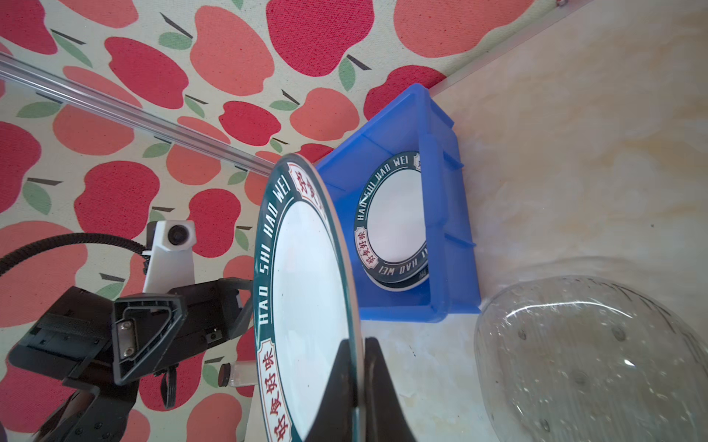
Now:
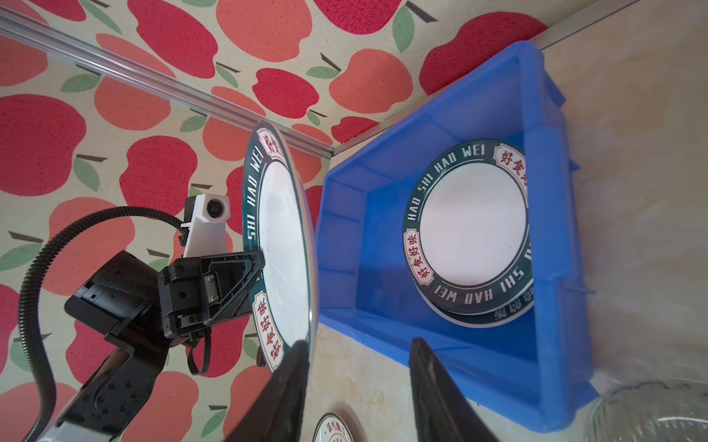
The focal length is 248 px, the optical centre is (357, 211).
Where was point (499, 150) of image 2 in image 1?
[416, 158]
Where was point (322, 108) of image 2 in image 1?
[284, 136]
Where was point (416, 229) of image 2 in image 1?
[364, 226]
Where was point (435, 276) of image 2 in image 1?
[379, 260]
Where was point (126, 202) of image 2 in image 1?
[80, 226]
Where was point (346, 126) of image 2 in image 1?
[306, 152]
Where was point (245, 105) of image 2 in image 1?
[210, 134]
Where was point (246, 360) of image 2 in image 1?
[206, 388]
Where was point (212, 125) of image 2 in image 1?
[176, 152]
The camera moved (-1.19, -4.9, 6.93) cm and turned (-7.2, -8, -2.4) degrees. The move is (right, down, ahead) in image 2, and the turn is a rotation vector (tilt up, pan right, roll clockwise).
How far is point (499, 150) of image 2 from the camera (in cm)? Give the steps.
In image 1: (416, 158)
Lens distortion: small
Without the rotation = (416, 158) rotated by (7.2, 8, 2.4) degrees = (460, 125)
Parallax in x = 460 - 499 = -39 px
Pixels from centre = 460 - 357 = 103 px
Depth = (focal length * move right - pixels from centre * move ahead) / parallax = (248 * (-1.19) - 103 * 6.93) / (-39) = (-295.12 - 713.79) / (-39) = -1008.91 / (-39) = 25.9 cm
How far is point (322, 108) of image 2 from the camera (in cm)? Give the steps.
In image 1: (284, 136)
Lens distortion: small
Without the rotation = (284, 136) rotated by (7.2, 8, 2.4) degrees = (322, 101)
Parallax in y = 101 - 108 = -7 px, too small to triangulate
Estimated depth ≈ 57.8 cm
